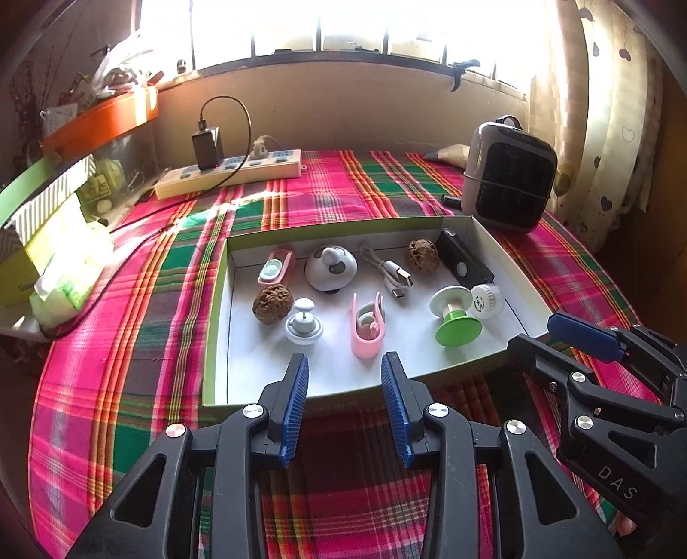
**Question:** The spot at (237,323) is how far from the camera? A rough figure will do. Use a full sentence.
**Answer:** In camera coordinates, the spot at (237,323) has a depth of 19 centimetres.

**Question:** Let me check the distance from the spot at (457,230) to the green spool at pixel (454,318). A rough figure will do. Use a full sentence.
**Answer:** Between the spot at (457,230) and the green spool at pixel (454,318), the distance is 13 centimetres.

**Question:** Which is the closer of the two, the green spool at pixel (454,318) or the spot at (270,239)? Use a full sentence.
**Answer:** Between the green spool at pixel (454,318) and the spot at (270,239), the one that comes first in depth is the green spool at pixel (454,318).

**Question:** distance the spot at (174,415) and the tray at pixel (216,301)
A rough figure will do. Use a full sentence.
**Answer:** The distance from the spot at (174,415) to the tray at pixel (216,301) is 8 centimetres.

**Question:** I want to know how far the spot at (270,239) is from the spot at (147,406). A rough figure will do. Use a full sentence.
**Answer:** The 3D distance between the spot at (270,239) and the spot at (147,406) comes to 17 centimetres.

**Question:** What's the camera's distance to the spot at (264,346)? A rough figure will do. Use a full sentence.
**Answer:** The spot at (264,346) has a depth from the camera of 17 centimetres.

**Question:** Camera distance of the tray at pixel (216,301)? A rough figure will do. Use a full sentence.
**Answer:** The distance from the camera to the tray at pixel (216,301) comes out to 16 centimetres.

